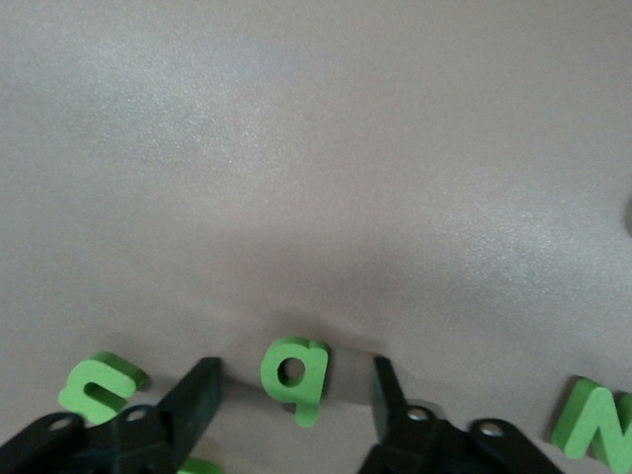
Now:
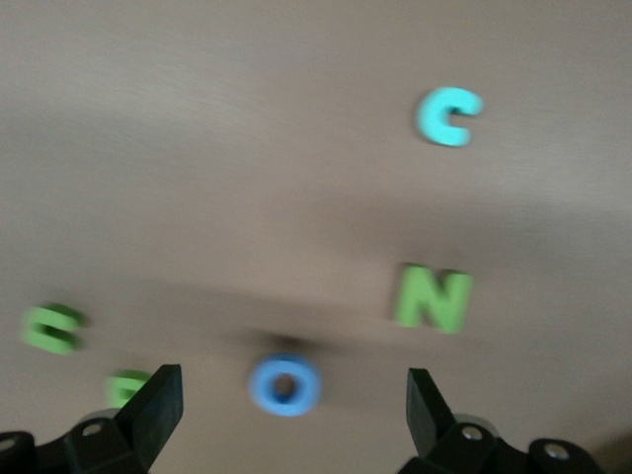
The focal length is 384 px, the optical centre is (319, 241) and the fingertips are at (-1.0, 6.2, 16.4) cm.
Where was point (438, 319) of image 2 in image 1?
[607, 453]
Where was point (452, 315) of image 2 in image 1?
[629, 453]
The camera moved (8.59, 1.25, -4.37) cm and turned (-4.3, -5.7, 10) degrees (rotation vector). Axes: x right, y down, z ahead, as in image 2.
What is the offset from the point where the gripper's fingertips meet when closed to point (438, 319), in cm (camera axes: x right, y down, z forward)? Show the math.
Same point in image 1: (607, 453)
Lens distortion: small
Corrected for the turn = (607, 453) rotated by (4.3, 5.7, -10) degrees = (693, 375)
Disparity in x = 693 − 438 = 255 px
Pixels from centre = 693 − 319 = 374 px
Depth = (focal length × move right − pixels from centre × move ahead) ÷ disparity = (384 × 8.59 − 374 × (-4.37)) ÷ 255 = (3298.56 − (-1634.38)) ÷ 255 = 4932.94 ÷ 255 = 19.3 cm
Right of the camera = (x − centre x) × depth ÷ focal length = (438 − 319) × 19.3 ÷ 384 = 6.0 cm
Down from the camera = (y − centre y) × depth ÷ focal length = (319 − 241) × 19.3 ÷ 384 = 3.9 cm
From the fingertips = (right, down, depth) − fingertips = (6.0, 3.9, 19.3) − (-1.0, 6.2, 16.4) = (7.0, -2.3, 2.9) cm
Between the fingers? no
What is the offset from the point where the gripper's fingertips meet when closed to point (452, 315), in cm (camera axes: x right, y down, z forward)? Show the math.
Same point in image 1: (629, 453)
Lens distortion: small
Corrected for the turn = (629, 453) rotated by (4.3, 5.7, -10) degrees = (718, 372)
Disparity in x = 718 − 452 = 266 px
Pixels from centre = 718 − 319 = 399 px
Depth = (focal length × move right − pixels from centre × move ahead) ÷ disparity = (384 × 8.59 − 399 × (-4.37)) ÷ 266 = (3298.56 − (-1743.63)) ÷ 266 = 5042.19 ÷ 266 = 19.0 cm
Right of the camera = (x − centre x) × depth ÷ focal length = (452 − 319) × 19.0 ÷ 384 = 6.6 cm
Down from the camera = (y − centre y) × depth ÷ focal length = (315 − 241) × 19.0 ÷ 384 = 3.7 cm
From the fingertips = (right, down, depth) − fingertips = (6.6, 3.7, 19.0) − (-1.0, 6.2, 16.4) = (7.6, -2.5, 2.6) cm
Between the fingers? no
